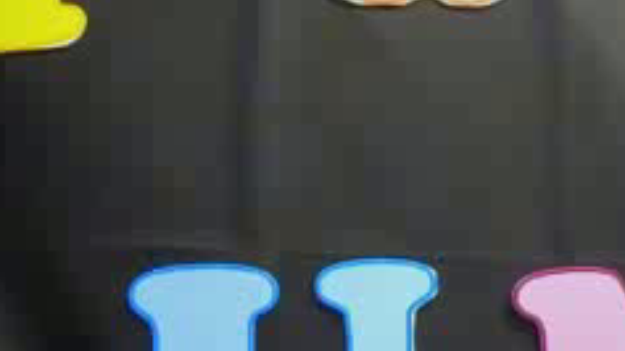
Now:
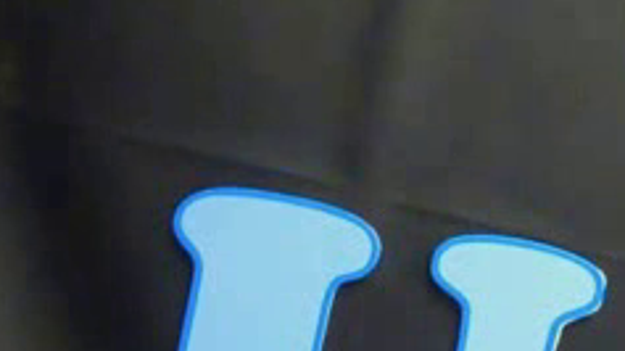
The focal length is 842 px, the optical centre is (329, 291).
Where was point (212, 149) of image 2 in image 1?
[142, 242]
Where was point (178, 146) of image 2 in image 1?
[117, 245]
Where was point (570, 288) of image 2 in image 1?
[414, 284]
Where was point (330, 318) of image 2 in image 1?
[255, 343]
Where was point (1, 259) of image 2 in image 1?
[4, 349]
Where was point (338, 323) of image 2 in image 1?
[261, 345]
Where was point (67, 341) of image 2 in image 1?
out of view
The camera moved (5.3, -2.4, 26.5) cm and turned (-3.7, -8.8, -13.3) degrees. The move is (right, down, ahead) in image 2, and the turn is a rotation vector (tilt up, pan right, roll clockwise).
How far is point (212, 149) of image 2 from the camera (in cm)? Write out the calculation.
In image 1: (142, 242)
Lens distortion: too large to triangulate
Depth by eye ≈ 64.5 cm
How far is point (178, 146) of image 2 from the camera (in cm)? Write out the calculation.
In image 1: (117, 245)
Lens distortion: too large to triangulate
Depth by eye ≈ 65.0 cm
